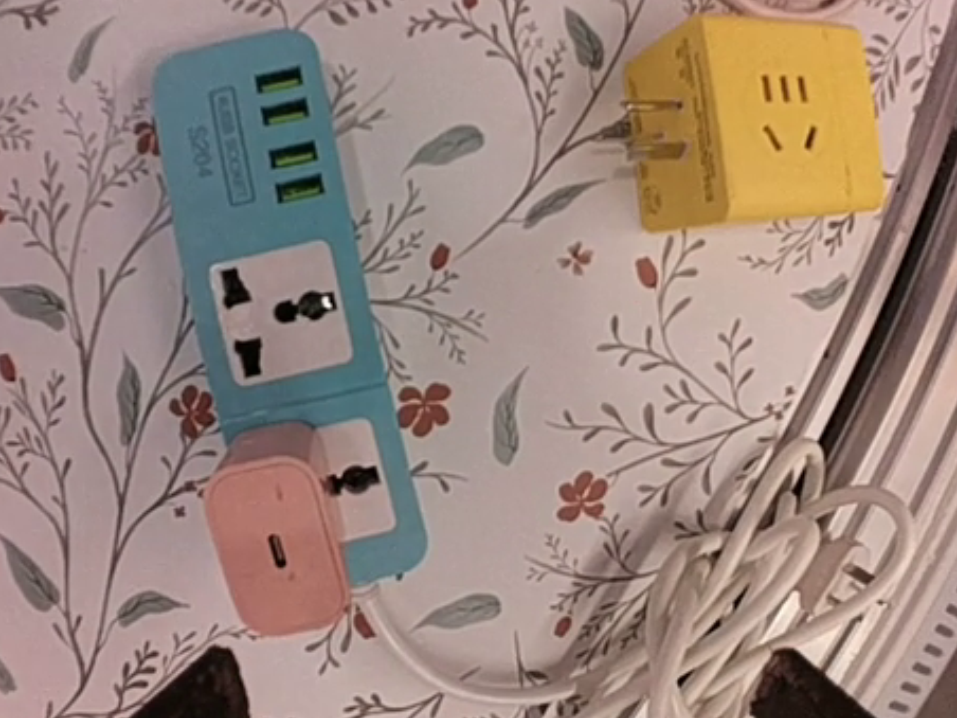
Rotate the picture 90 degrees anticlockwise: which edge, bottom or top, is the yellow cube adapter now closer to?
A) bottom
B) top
B
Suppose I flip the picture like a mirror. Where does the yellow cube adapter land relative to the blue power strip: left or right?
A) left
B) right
A
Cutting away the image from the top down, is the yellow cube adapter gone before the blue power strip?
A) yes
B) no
A
